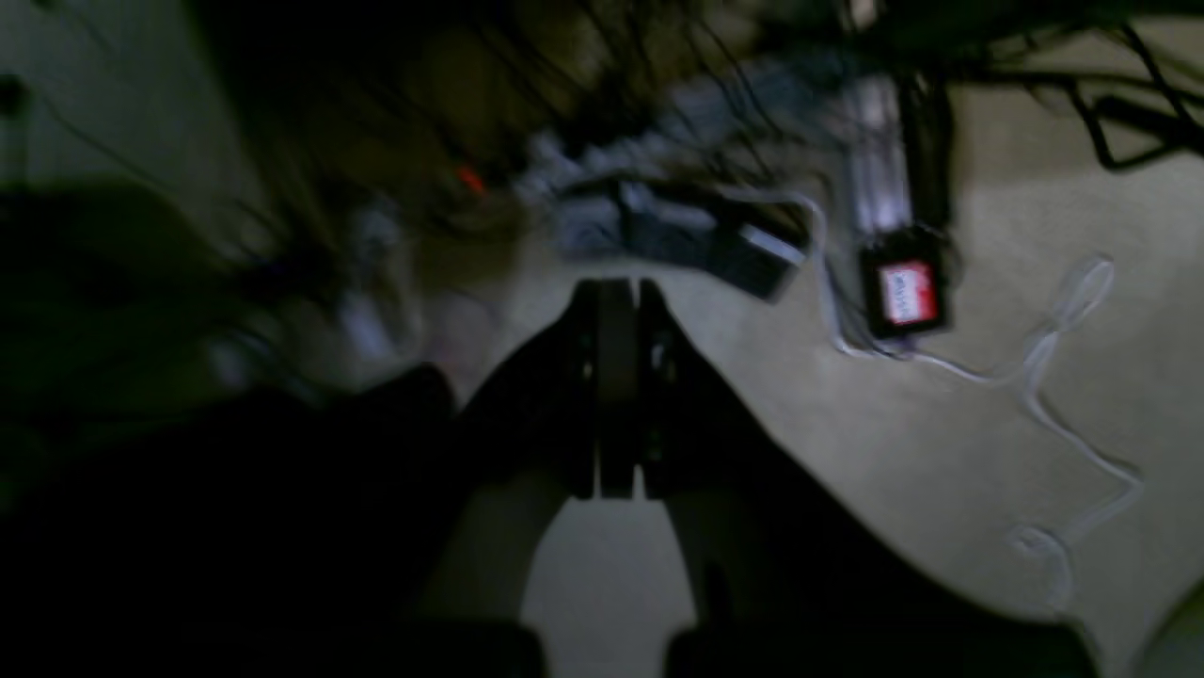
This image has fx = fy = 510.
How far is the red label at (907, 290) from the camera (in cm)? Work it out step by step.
Actual size ~ 8.4 cm
Edge pixels: (903, 262), (912, 323)
Apparent size = sqrt((912 - 903)**2 + (323 - 262)**2) = 62 px
Distance from the camera = focal length * actual size / apparent size = 510 * 8.4 / 62 = 69.1 cm
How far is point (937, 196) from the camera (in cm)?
67.5
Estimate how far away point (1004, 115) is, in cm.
66.9
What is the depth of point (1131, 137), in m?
0.65
